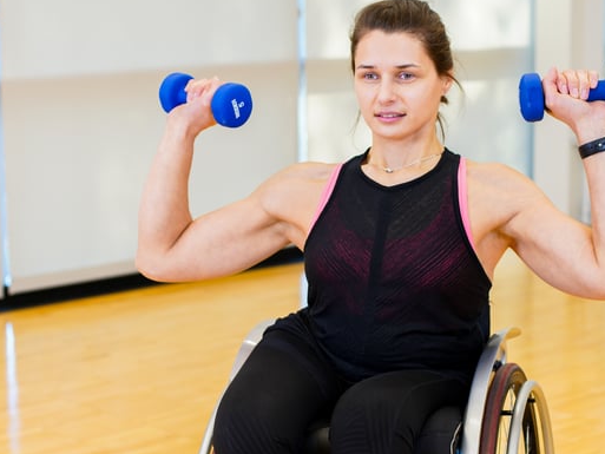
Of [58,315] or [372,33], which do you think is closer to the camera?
[372,33]

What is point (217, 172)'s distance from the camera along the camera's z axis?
5045mm

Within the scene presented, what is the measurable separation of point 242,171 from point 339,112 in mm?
459

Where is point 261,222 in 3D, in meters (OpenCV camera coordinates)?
(-0.06, -0.01, 2.34)

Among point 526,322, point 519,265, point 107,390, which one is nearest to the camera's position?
point 107,390

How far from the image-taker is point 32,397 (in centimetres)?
366

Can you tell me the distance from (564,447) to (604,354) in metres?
0.82

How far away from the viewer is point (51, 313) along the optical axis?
4.59 meters

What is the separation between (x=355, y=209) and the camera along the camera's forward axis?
2257mm

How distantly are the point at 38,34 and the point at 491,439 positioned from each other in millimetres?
2795

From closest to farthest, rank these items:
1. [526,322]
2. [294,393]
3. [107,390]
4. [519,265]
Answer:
1. [294,393]
2. [107,390]
3. [526,322]
4. [519,265]

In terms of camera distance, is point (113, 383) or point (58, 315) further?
point (58, 315)

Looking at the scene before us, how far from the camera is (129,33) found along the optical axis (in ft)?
15.5

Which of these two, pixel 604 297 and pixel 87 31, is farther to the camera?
pixel 87 31

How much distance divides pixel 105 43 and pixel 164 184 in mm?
2459

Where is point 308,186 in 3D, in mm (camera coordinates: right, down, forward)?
(9, -60, 2315)

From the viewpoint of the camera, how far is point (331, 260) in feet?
7.33

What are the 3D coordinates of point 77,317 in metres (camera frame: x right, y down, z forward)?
(-0.66, 0.27, 4.53)

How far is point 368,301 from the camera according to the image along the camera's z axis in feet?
7.27

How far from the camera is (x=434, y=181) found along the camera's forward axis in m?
2.25

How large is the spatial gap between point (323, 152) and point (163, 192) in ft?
10.1

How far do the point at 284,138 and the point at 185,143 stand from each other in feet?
9.69

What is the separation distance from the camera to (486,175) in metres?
2.24
